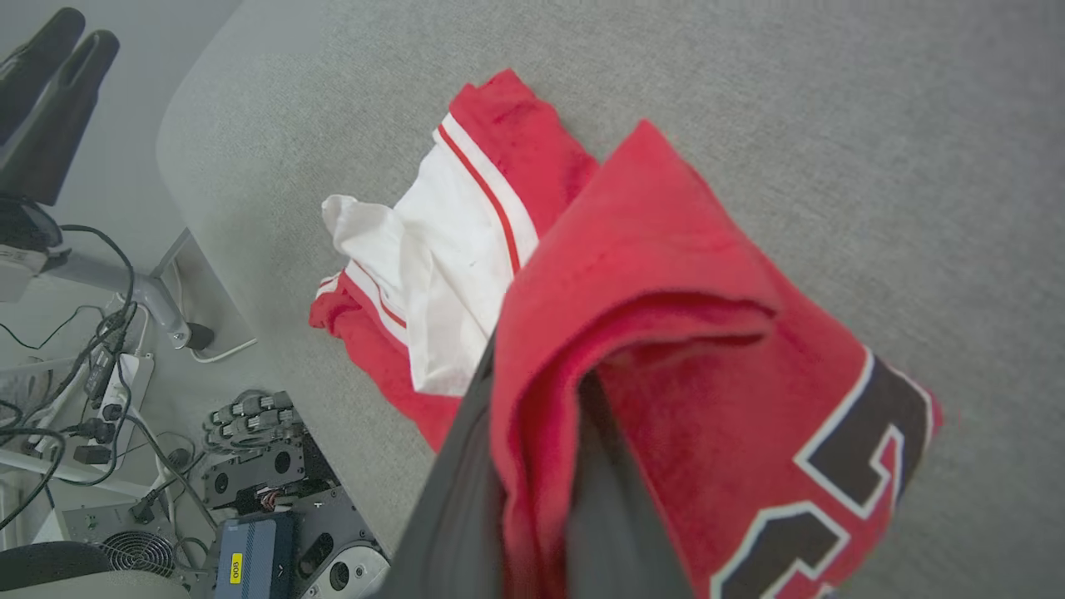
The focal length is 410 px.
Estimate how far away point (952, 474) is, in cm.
12.7
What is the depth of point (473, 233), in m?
0.200
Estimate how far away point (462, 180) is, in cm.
20.8
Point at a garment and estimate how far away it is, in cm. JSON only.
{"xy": [438, 250], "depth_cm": 20.3}
